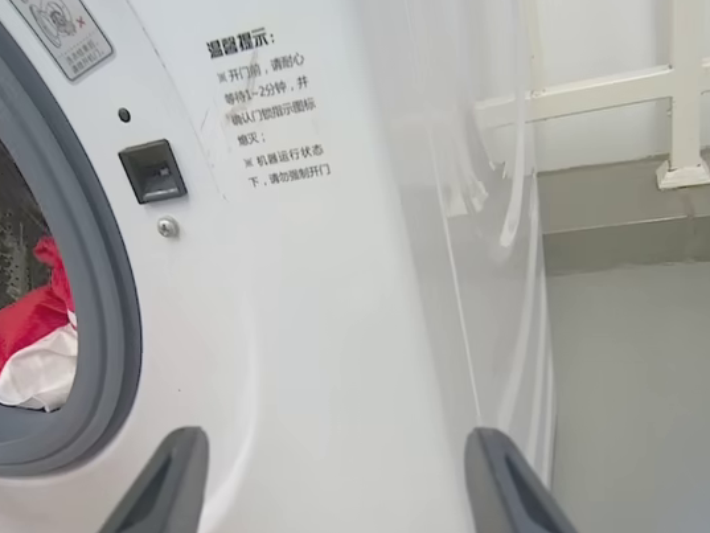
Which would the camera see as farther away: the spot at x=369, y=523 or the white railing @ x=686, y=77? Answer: white railing @ x=686, y=77
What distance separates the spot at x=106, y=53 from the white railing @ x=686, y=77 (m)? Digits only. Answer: 0.873
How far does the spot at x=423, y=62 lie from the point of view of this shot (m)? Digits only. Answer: 0.233
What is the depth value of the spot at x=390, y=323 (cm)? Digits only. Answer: 23.1
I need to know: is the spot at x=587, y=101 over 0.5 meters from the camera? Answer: yes
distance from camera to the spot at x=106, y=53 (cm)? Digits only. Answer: 23.0
